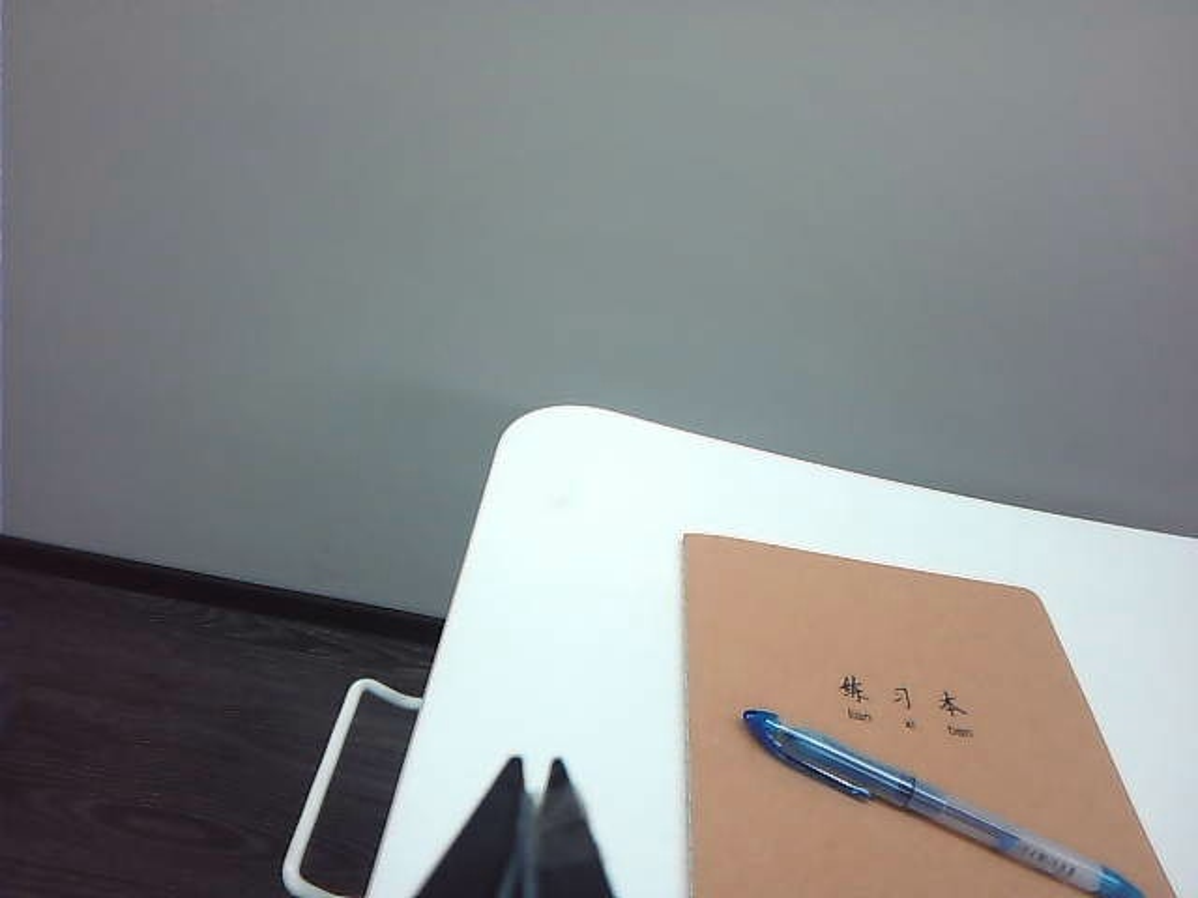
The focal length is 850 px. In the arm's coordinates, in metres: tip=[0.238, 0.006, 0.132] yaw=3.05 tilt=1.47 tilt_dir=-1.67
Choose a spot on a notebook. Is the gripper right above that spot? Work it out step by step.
Notebook: pixel (843, 635)
Spot straight below the gripper: below the picture
Gap right in the picture ≈ 0.133 m
Gap up in the picture ≈ 0.211 m
Picture right, in the arm's axes = (cos(yaw), sin(yaw)) = (cos(3.05), sin(3.05)) = (-0.996, 0.091)
Picture up, in the arm's axes = (-sin(yaw), cos(yaw)) = (-0.091, -0.996)
Move = gap right × picture right + gap up × picture up = 0.133 × (-0.996, 0.091) + 0.211 × (-0.091, -0.996) = (-0.152, -0.198) m
Goal = tip + move = (0.238, 0.006) + (-0.152, -0.198) = (0.086, -0.192) m
Length of the move = √((-0.152)² + (-0.198)²) = 0.250 m
Lined up (within 0.02 m)? 0.250 ≥ 0.02, so no
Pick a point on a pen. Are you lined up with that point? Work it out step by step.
Pen: pixel (918, 799)
Spot straight below the gripper: below the picture
Gap right in the picture ≈ 0.144 m
Gap up in the picture ≈ 0.131 m
Picture right, in the arm's axes = (cos(yaw), sin(yaw)) = (cos(3.05), sin(3.05)) = (-0.996, 0.091)
Picture up, in the arm's axes = (-sin(yaw), cos(yaw)) = (-0.091, -0.996)
Move = gap right × picture right + gap up × picture up = 0.144 × (-0.996, 0.091) + 0.131 × (-0.091, -0.996) = (-0.155, -0.117) m
Goal = tip + move = (0.238, 0.006) + (-0.155, -0.117) = (0.083, -0.111) m
Length of the move = √((-0.155)² + (-0.117)²) = 0.194 m
Lined up (within 0.02 m)? 0.194 ≥ 0.02, so no
